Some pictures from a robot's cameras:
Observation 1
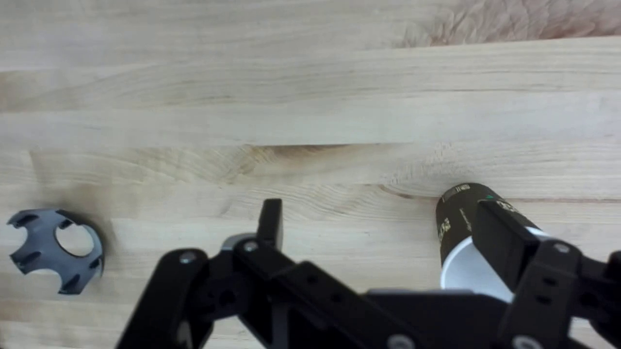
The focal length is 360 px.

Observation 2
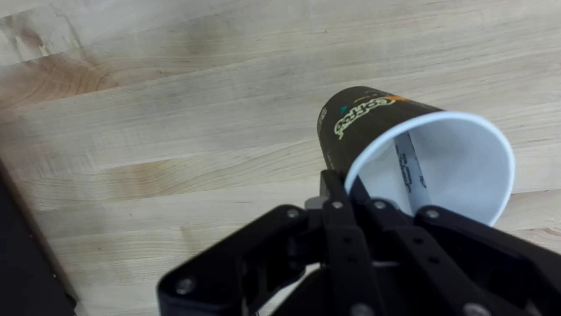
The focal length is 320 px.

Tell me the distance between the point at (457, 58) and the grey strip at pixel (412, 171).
0.125 m

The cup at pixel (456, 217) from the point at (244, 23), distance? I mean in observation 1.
0.243 m

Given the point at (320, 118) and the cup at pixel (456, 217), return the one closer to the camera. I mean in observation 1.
the cup at pixel (456, 217)

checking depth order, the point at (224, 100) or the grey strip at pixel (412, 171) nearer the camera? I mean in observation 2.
the grey strip at pixel (412, 171)

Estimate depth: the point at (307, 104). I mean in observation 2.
0.303 m

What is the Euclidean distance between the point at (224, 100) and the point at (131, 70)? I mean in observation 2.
0.097 m

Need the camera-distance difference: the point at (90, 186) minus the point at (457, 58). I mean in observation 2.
0.115 m

